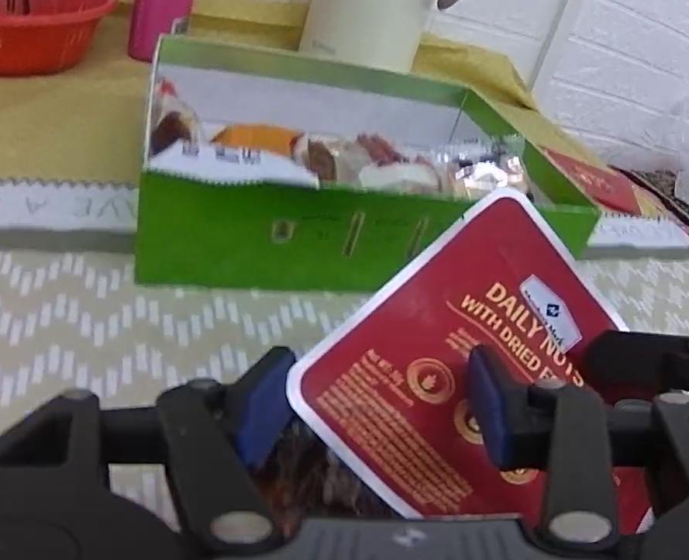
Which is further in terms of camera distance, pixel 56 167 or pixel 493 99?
pixel 493 99

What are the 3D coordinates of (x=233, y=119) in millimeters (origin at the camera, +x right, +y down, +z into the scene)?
(-94, -130, 462)

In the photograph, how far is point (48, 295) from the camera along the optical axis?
0.871ft

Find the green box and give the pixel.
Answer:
(318, 237)

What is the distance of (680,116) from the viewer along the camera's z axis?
0.958m

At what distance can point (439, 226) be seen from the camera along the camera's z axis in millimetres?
316

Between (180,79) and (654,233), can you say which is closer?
(180,79)

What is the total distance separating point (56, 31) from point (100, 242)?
0.810 ft

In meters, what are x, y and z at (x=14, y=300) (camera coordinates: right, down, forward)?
(-0.166, 0.014, 0.256)

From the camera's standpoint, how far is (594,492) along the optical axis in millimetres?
66

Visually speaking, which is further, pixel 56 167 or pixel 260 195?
pixel 56 167

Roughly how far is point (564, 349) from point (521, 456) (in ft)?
0.278

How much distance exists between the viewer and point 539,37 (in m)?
0.767

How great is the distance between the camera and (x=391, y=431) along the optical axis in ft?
0.441

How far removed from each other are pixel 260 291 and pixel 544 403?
22.6 centimetres

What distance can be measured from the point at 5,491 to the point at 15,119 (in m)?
0.412

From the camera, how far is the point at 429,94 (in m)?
0.493

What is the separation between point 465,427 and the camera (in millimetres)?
138
